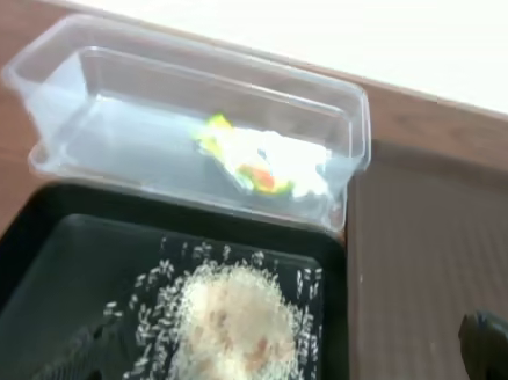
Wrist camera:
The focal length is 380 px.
State the distance between the gripper fingertips and the black tray at column 92, row 227. Answer in centimetres. Answer: 30.7
